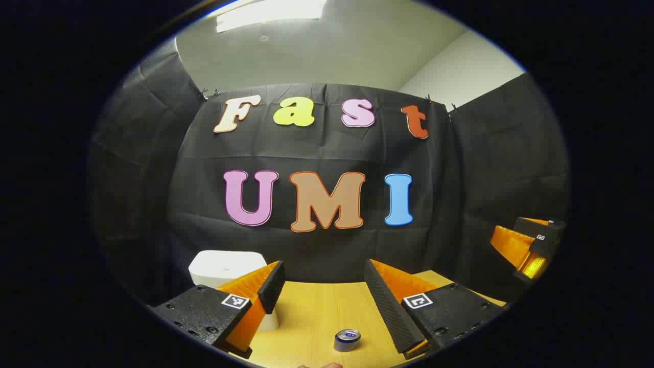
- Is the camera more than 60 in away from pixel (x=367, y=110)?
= No.
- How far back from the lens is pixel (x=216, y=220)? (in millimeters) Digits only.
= 669
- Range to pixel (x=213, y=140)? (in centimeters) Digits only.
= 73.4
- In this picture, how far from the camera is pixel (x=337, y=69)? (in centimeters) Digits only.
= 151.2
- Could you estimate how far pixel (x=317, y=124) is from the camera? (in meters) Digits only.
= 0.775
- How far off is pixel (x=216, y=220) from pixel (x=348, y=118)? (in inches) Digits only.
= 35.7
